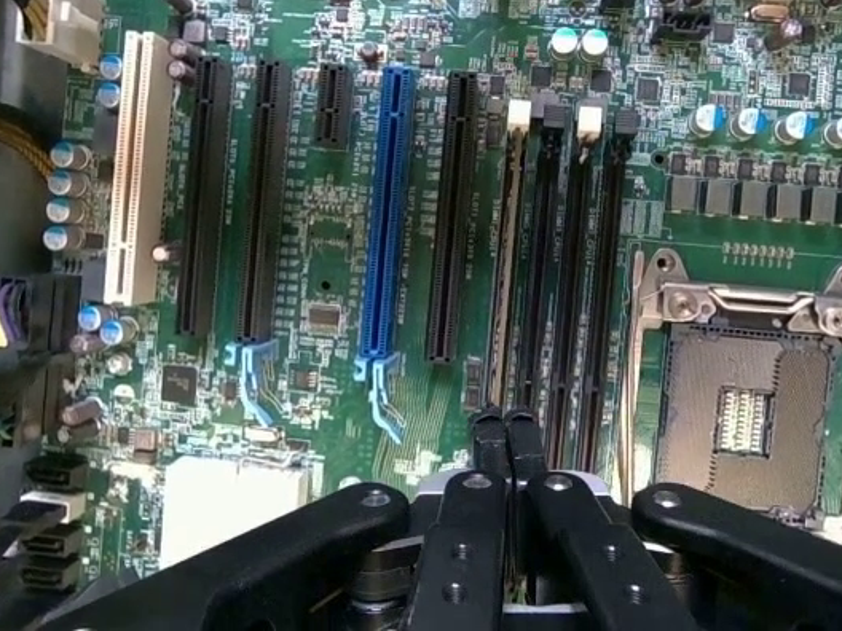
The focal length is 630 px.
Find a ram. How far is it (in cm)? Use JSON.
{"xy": [503, 263], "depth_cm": 19.7}
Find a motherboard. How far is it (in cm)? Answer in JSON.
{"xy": [326, 233], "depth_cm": 20.5}
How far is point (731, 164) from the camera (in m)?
0.194
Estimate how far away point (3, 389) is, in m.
0.153
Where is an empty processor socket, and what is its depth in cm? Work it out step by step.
Position in the image: (750, 416)
Opposite edges: (664, 410), (818, 426)
Size in pixels = sqrt((818 - 664)**2 + (426 - 410)**2) = 155 px
True size ~ 4.7 cm
Distance from the camera = focal length * true size / size in pixels = 630 * 4.7 / 155 = 19.1 cm
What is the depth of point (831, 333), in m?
0.188
